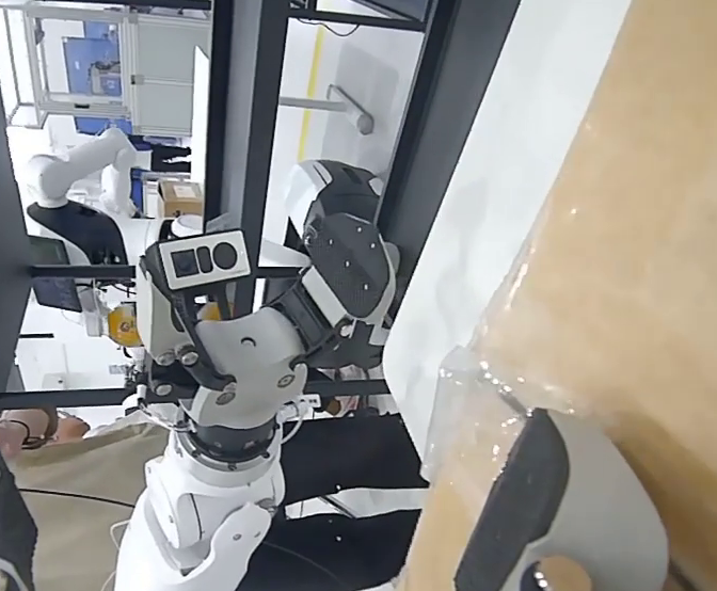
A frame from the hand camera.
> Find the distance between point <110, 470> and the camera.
It's 33.0 inches away.
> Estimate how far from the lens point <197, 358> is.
About 9.9 inches.
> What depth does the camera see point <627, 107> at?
Close to 4.5 inches.
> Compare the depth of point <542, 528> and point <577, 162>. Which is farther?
The farther one is point <577, 162>.
